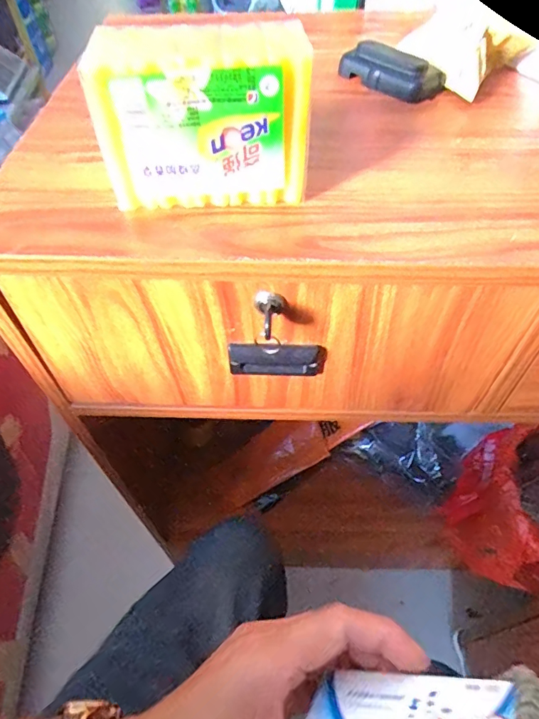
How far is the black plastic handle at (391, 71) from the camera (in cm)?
47.3
